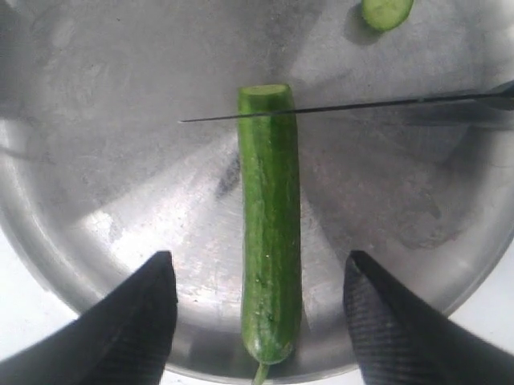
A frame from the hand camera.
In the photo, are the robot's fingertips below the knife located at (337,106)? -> Yes.
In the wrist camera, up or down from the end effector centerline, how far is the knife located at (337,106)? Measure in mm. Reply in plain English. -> Target offset 35 millimeters up.
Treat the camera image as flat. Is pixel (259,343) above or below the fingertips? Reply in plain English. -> In the camera image, pixel (259,343) is below the fingertips.
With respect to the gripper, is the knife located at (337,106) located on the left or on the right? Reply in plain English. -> Confirmed: right.
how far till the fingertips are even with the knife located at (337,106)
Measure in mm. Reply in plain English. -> Roughly 93 millimeters.
